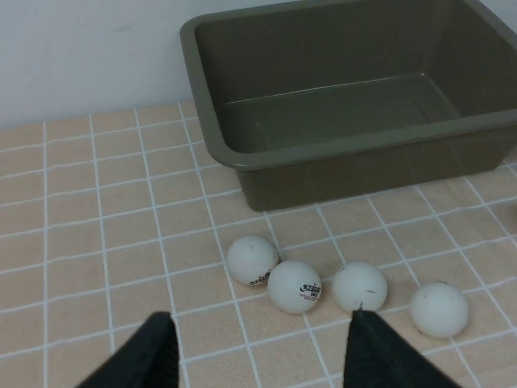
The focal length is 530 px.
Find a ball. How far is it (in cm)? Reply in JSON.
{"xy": [293, 288], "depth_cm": 37.6}
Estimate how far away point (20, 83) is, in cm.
54.2
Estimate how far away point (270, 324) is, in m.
0.40
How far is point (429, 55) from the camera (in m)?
0.59
